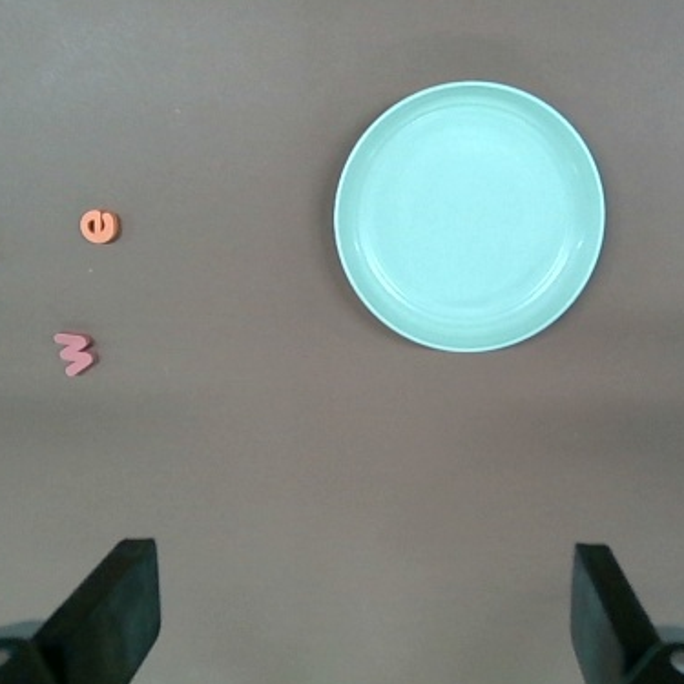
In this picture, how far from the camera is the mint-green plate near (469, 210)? The mint-green plate near (469, 210) sits about 53.5 cm away.
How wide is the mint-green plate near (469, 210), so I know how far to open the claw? My estimate is 19.8 cm.
